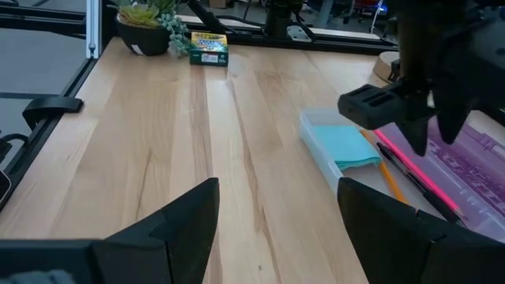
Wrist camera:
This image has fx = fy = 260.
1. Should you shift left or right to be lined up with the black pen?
right
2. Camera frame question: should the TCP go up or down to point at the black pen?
down
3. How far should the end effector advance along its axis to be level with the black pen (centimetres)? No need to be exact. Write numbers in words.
fourteen centimetres
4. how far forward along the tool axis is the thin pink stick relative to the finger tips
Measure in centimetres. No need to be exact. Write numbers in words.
twenty-two centimetres
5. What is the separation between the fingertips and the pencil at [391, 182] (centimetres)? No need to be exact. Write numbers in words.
twenty-four centimetres
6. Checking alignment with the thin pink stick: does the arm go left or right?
right
